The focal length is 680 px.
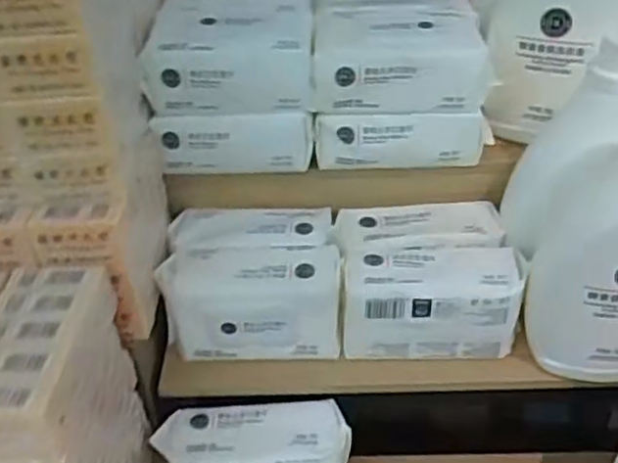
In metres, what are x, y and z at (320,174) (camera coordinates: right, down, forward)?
(0.014, -0.067, 0.800)

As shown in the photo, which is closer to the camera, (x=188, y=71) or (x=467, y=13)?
(x=188, y=71)

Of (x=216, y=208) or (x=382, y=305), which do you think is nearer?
(x=382, y=305)

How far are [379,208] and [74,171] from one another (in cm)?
35.6

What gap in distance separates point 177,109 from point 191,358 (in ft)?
0.921

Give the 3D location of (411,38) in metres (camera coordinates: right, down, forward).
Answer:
(0.109, -0.204, 0.729)

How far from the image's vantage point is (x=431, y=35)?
73.9cm

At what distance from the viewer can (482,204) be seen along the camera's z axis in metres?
0.799

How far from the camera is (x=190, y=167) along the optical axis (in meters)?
0.792

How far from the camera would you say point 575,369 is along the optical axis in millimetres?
713

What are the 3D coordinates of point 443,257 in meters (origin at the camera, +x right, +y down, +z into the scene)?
(0.144, 0.029, 0.736)

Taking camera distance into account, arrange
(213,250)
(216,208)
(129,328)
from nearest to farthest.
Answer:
(129,328) < (213,250) < (216,208)

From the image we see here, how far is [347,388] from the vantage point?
738 millimetres

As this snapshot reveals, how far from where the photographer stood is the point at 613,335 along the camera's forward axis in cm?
67.8

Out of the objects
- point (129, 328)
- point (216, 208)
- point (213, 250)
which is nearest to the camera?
point (129, 328)

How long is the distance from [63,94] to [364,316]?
1.202 ft

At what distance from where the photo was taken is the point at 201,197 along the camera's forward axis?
828 mm

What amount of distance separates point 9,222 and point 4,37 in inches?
6.90

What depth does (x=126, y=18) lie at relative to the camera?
0.724 metres

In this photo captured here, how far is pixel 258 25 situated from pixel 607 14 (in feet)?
1.222

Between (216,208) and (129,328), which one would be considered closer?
(129,328)

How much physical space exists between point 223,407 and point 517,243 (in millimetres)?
374

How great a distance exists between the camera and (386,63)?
28.02 inches
